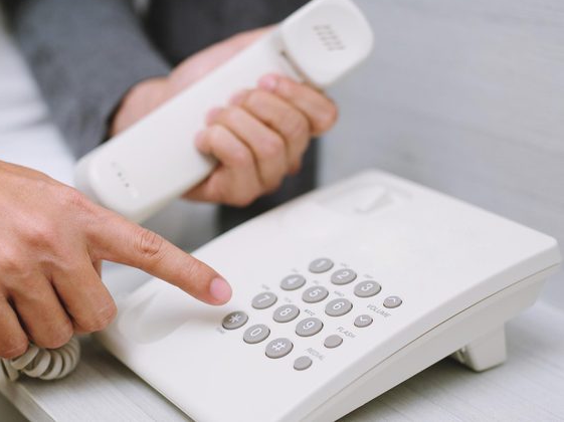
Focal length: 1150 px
Tell me how far into the scene the telephone keypad @ (311, 322) sits, measured from the camera.
Answer: Approximately 56.8 centimetres.
dist the telephone keypad @ (311, 322) to the spot at (130, 309)?
Answer: Close to 10.6 centimetres.
Which one is closer to the lens, the spot at (426, 162) or the spot at (130, 309), in this image?
Answer: Going with the spot at (130, 309).
